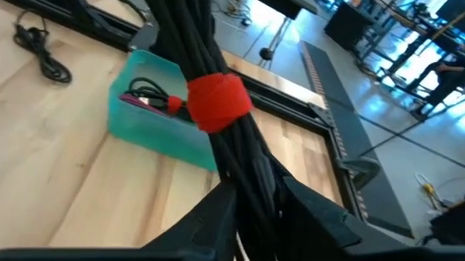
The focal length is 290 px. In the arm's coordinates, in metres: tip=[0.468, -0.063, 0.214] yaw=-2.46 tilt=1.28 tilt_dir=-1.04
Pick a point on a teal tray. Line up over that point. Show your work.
Teal tray: at (168, 135)
Where the gripper would land: (263, 187)
Gap right in the picture: about -0.021 m
Gap up in the picture: about 0.212 m
Picture right, in the arm's axes = (cos(yaw), sin(yaw)) = (cos(-2.46), sin(-2.46)) = (-0.777, -0.630)
Picture up, in the arm's axes = (-sin(yaw), cos(yaw)) = (0.630, -0.777)
Move = gap right * picture right + gap up * picture up = -0.021 * (-0.777, -0.630) + 0.212 * (0.630, -0.777) = (0.150, -0.151) m
Goal = tip + move = (0.468, -0.063) + (0.150, -0.151) = (0.618, -0.214) m
Distance to move = sqrt(0.150^2 + (-0.151)^2) = 0.213 m
Lined up to begin with (within 0.02 m)? 0.213 >= 0.02, so no
